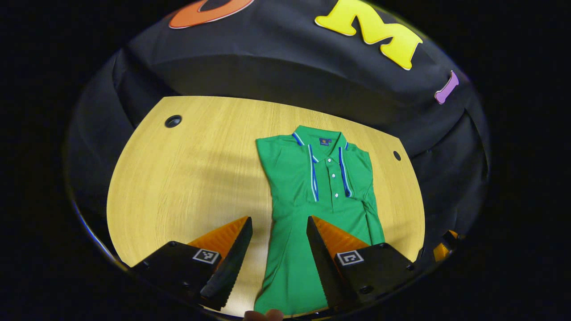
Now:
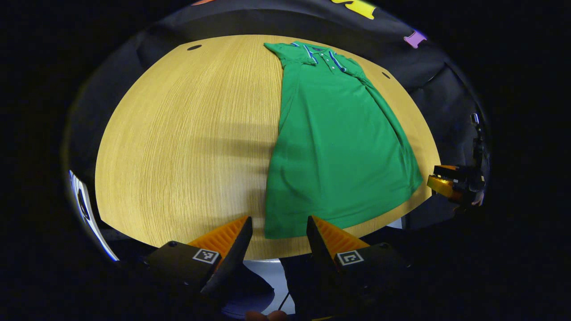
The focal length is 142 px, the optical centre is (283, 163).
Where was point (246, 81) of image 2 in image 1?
hidden
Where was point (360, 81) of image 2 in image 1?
[363, 202]
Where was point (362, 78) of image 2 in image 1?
[366, 195]
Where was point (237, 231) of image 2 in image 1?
on the gripper
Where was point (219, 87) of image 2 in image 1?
hidden
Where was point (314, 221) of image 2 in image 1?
on the gripper
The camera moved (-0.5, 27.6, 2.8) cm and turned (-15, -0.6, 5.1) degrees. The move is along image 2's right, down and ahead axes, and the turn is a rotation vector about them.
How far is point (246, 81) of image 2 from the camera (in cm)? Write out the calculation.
In image 1: hidden, so can't triangulate
Depth by eye ~ 21.7 cm
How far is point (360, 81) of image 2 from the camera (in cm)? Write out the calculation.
In image 1: (363, 202)
Lens distortion: too large to triangulate
Depth by eye ~ 30.0 cm
